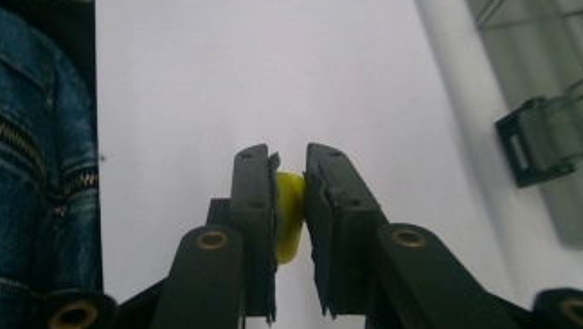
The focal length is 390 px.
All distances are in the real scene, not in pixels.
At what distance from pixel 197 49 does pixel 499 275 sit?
14.9 centimetres

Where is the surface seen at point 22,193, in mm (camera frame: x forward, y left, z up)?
(142, 104, -11)

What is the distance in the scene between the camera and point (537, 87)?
0.471ft

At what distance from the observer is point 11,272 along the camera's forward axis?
13.7 cm

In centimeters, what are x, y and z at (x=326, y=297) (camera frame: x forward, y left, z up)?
(8.0, -0.7, -2.7)

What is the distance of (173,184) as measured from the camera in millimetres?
153

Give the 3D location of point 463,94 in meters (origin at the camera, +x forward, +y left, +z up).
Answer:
(0.168, -0.071, 0.029)

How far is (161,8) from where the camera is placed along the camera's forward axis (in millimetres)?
174

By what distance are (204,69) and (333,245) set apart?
116 mm

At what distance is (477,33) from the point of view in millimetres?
176

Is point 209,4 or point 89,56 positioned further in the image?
point 89,56

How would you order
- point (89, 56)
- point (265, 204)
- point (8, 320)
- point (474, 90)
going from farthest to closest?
point (89, 56) → point (474, 90) → point (8, 320) → point (265, 204)

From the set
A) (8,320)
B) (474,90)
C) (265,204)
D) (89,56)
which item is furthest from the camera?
(89,56)

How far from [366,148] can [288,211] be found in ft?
0.242

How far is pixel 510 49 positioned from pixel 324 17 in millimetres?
75

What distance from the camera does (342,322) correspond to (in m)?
0.143

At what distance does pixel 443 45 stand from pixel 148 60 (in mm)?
129

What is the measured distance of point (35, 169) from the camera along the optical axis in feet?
0.499

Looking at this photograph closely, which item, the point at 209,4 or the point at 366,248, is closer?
the point at 366,248

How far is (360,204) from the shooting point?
0.254ft

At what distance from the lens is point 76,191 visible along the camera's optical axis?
0.182m

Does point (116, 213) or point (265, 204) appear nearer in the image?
point (265, 204)

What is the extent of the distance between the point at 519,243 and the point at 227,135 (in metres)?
0.117
